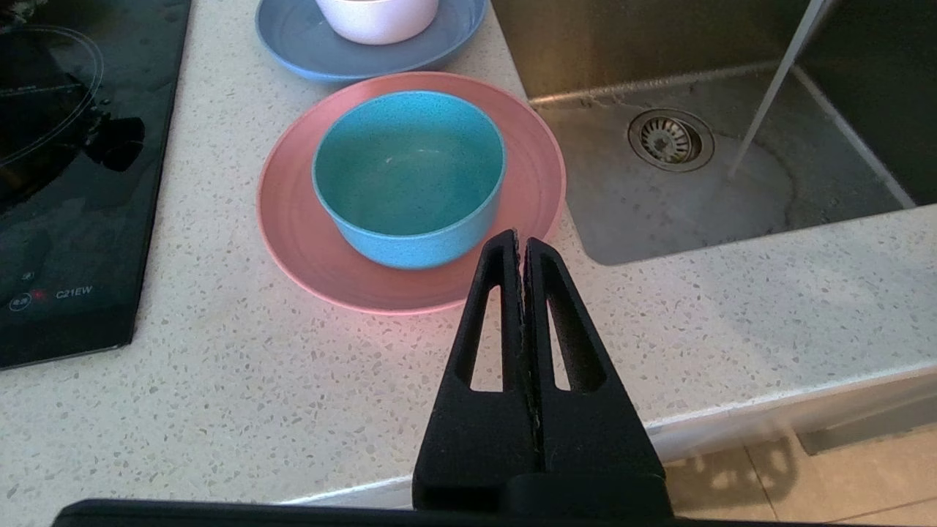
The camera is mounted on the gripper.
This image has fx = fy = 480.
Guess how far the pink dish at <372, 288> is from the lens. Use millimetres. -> 270
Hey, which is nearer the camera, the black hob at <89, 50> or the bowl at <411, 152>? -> bowl
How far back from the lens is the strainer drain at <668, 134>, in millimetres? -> 646
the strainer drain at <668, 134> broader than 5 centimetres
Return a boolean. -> true
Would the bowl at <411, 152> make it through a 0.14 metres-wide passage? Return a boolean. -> true
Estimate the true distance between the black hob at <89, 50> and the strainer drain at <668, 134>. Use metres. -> 0.644
